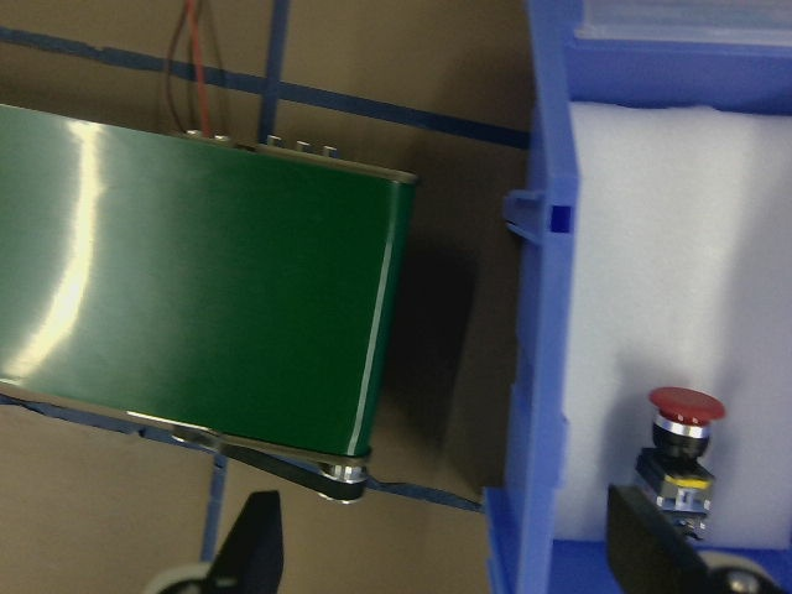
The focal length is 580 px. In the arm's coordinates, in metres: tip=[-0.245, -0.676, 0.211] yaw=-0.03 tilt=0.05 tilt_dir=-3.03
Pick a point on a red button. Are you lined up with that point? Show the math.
Red button: at (683, 405)
Where the gripper would land: (435, 347)
Offset right in the image ≈ 0.134 m
Offset up in the image ≈ -0.021 m
Image right, in the arm's axes = (cos(yaw), sin(yaw)) = (cos(-0.03), sin(-0.03)) = (1.000, -0.030)
Image up, in the arm's axes = (-sin(yaw), cos(yaw)) = (0.030, 1.000)
Move = offset right × image right + offset up × image up = 0.134 × (1.000, -0.030) + (-0.021) × (0.030, 1.000) = (0.133, -0.025) m
Goal = tip + move = (-0.245, -0.676) + (0.133, -0.025) = (-0.112, -0.701) m
Length of the move = √(0.133² + (-0.025)²) = 0.135 m
Lined up (within 0.02 m)? 0.135 ≥ 0.02, so no
